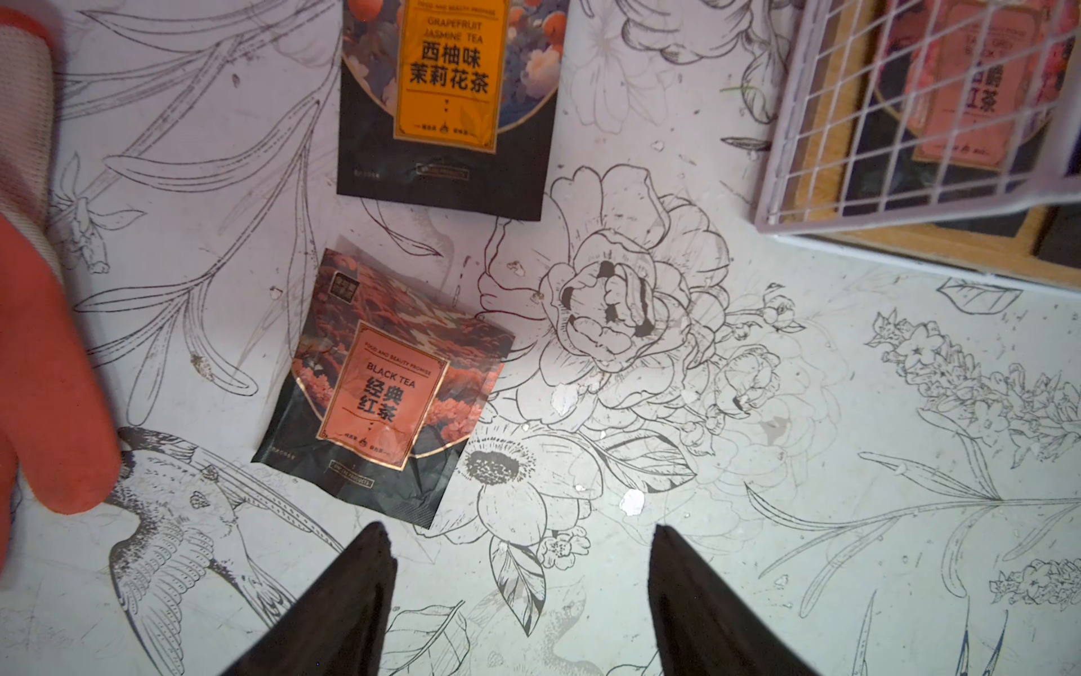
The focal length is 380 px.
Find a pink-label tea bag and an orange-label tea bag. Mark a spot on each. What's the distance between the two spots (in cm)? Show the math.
Pink-label tea bag: at (385, 386), depth ≈ 15.0 cm
Orange-label tea bag: at (447, 99), depth ≈ 13.6 cm
Gap in the image plane ≈ 10.2 cm
Depth gap = 15.0 − 13.6 = 1.4 cm
Straight-line distance = √(gap in the image plane² + depth gap²) = √(10.2² + 1.4²) = 10.3 cm
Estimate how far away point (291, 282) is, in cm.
14.7
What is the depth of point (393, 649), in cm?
17.7
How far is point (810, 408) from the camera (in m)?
0.171
